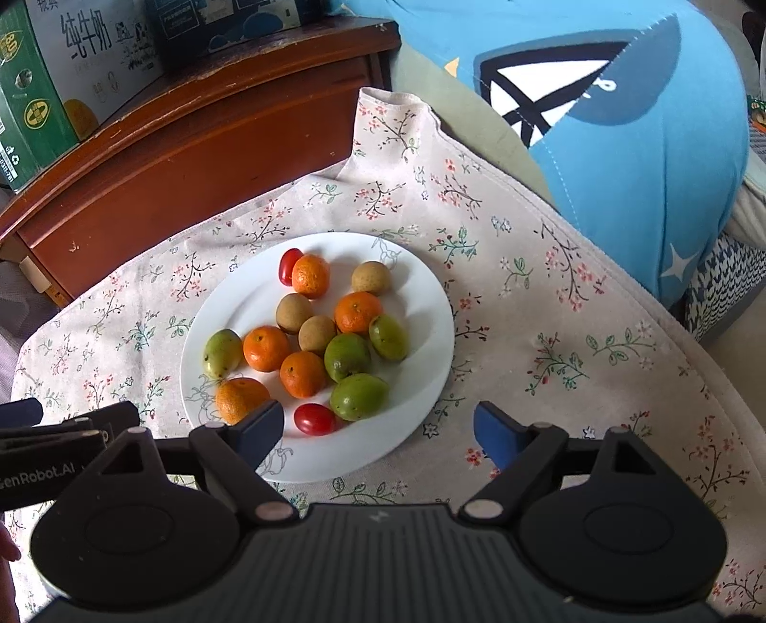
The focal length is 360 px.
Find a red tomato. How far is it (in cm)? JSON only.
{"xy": [291, 256], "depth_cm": 28.0}
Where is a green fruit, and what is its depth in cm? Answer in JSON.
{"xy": [357, 397], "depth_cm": 19.7}
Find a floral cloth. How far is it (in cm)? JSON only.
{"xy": [559, 338], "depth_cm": 20.6}
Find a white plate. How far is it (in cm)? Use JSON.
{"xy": [243, 304], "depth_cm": 28.4}
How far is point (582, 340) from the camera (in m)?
0.19
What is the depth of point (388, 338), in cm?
22.2
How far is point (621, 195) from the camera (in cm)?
13.0
